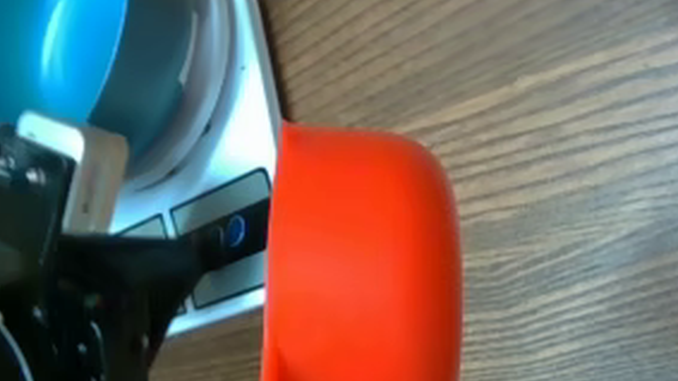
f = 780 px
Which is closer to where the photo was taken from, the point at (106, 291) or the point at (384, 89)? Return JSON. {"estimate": "point at (106, 291)"}
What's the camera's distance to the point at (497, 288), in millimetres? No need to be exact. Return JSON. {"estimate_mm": 327}
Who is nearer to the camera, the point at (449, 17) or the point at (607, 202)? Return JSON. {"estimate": "point at (607, 202)"}
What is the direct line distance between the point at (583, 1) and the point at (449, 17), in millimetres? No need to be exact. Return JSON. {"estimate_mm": 59}
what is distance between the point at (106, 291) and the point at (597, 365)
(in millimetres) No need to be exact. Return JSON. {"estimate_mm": 192}
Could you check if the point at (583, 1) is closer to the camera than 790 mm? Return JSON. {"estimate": true}
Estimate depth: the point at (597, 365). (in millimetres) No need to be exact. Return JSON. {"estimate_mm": 300}
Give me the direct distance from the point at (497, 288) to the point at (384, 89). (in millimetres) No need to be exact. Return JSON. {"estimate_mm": 108}
